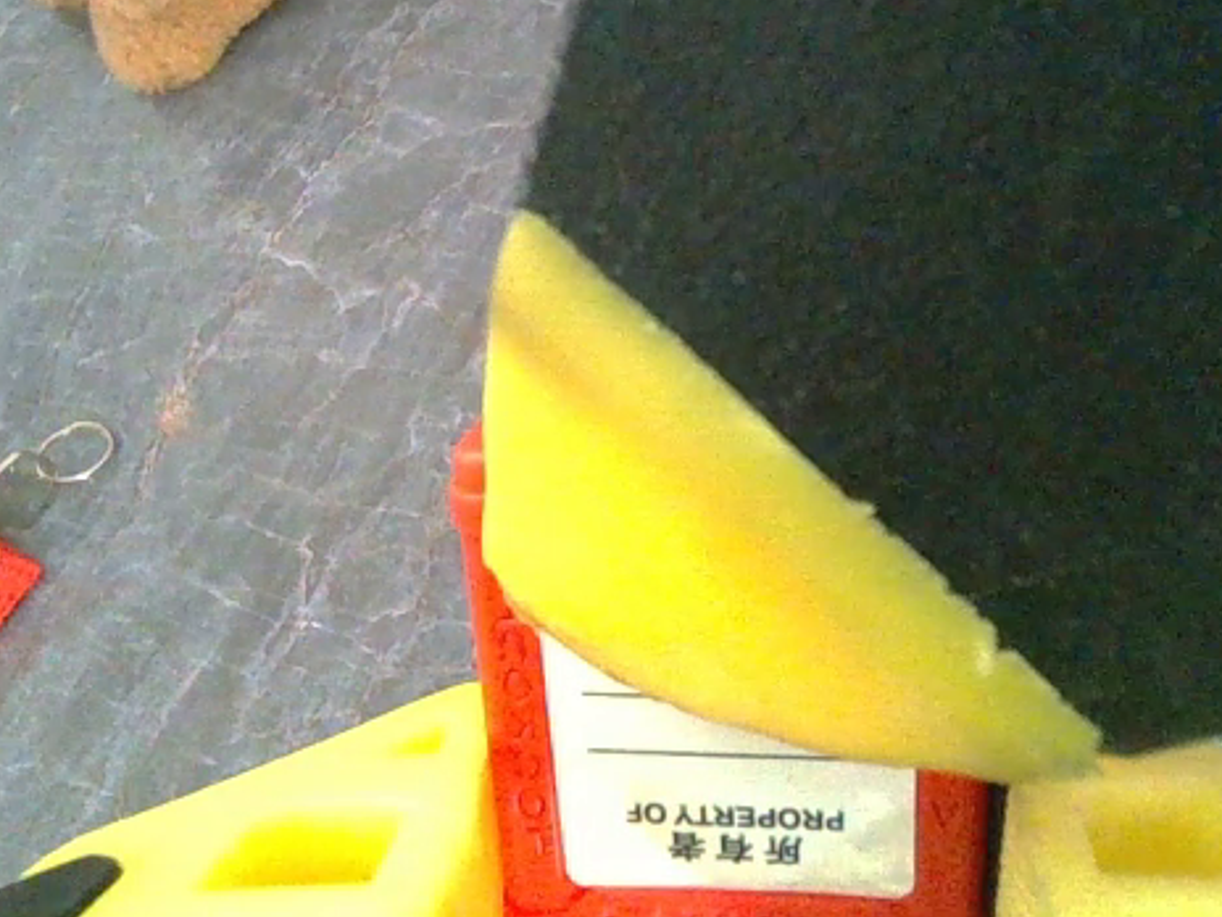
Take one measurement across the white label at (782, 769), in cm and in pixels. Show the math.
Actual size ≈ 2.5 cm
Edge pixels: (555, 761), (912, 774)
Size in pixels = √((912 - 555)² + (774 - 761)²) = 357 px
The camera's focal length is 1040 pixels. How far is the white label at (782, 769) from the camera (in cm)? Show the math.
Distance = focal length × actual size / size in pixels = 1040 × 2.5 / 357 = 7.3 cm
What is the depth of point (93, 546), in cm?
31.0
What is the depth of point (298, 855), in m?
0.071
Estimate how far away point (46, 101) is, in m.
0.409
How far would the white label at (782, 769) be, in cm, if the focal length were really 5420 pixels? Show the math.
Distance = focal length × actual size / size in pixels = 5420 × 2.5 / 357 = 38.0 cm
